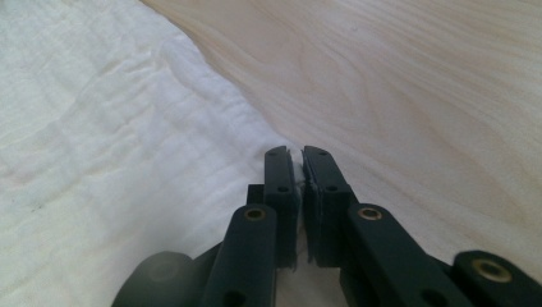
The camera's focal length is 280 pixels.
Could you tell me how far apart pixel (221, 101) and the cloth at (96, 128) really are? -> around 6.2cm
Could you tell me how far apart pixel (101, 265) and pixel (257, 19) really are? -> around 14.6cm
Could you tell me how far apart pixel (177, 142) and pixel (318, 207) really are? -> around 6.7cm
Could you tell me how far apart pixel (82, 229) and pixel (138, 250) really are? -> around 2.4cm
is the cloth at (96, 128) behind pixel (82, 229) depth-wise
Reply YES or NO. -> YES
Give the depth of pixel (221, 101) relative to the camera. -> around 12.5cm
